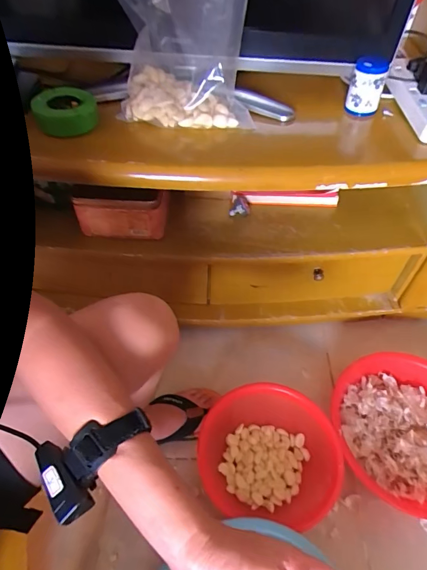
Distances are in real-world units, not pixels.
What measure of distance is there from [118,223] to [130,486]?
54.2cm

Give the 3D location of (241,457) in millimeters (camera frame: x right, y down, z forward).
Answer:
(56, 353, 784)

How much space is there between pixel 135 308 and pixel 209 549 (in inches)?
9.43

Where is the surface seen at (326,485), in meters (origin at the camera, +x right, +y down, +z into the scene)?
(0.207, 0.368, 0.701)

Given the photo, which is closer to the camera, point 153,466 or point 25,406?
point 153,466

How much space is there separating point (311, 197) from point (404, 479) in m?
0.606

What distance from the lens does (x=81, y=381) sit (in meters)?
0.350

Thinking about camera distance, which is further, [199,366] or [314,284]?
[199,366]

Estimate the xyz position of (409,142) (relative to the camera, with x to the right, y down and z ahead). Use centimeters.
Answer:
(33.1, -24.1, 64.6)

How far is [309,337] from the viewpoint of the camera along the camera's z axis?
1036mm

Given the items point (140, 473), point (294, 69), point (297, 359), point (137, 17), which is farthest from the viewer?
point (297, 359)

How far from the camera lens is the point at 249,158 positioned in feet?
2.286

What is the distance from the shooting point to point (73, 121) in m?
0.609

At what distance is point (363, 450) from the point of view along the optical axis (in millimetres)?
784

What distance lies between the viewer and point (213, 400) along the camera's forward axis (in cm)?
84.4

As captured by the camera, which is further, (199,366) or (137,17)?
(199,366)

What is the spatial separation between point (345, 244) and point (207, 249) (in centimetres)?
29.7

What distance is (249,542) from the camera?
1.010ft

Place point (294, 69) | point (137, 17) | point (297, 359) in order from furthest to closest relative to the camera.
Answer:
point (297, 359) > point (294, 69) > point (137, 17)

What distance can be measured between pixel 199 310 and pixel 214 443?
0.978 ft

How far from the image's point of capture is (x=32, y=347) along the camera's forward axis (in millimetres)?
356

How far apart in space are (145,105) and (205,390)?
23.63 inches

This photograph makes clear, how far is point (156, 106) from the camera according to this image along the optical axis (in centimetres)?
62.6
